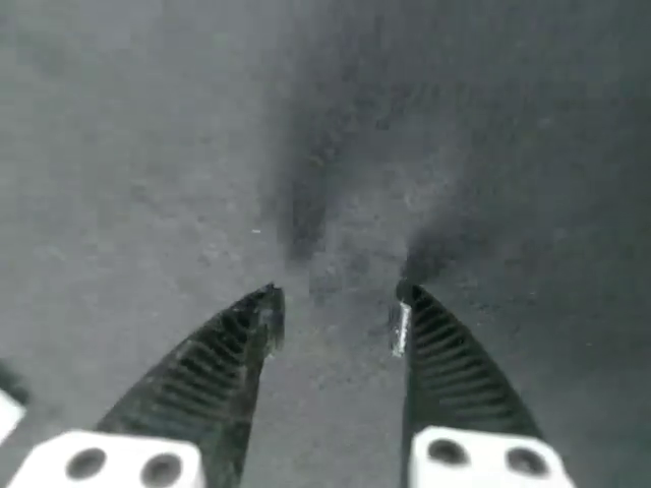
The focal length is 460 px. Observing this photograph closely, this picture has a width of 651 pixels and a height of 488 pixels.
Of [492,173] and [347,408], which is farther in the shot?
[347,408]

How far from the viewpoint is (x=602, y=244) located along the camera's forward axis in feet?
0.537

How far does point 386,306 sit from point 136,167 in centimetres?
10.7

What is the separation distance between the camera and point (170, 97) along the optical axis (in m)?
0.150

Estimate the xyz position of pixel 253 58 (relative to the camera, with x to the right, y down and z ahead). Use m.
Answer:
(-0.020, -0.055, 0.142)

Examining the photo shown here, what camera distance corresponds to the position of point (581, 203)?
156mm

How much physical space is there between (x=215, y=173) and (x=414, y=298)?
3.18 inches

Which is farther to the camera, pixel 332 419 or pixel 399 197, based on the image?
pixel 332 419

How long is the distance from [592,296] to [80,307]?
0.674 feet

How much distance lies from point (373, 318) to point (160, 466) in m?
0.130

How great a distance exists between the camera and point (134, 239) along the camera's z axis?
178 mm

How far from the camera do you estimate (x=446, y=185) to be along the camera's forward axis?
0.515 ft

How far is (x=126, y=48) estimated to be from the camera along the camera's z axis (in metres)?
0.143

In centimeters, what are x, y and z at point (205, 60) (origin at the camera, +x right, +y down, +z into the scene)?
(-3.5, -5.5, 14.3)

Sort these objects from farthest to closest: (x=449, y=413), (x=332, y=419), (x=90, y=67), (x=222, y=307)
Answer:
(x=332, y=419) → (x=222, y=307) → (x=90, y=67) → (x=449, y=413)

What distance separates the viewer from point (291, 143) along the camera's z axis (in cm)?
15.4

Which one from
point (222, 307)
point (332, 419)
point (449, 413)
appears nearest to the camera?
point (449, 413)

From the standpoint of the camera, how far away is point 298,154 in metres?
0.156

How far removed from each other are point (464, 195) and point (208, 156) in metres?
0.089

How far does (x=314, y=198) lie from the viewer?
0.164 meters

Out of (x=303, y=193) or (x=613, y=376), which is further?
(x=613, y=376)

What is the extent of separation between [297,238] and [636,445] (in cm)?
19.2

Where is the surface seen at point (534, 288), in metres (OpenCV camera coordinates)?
(0.081, 0.019, 0.175)
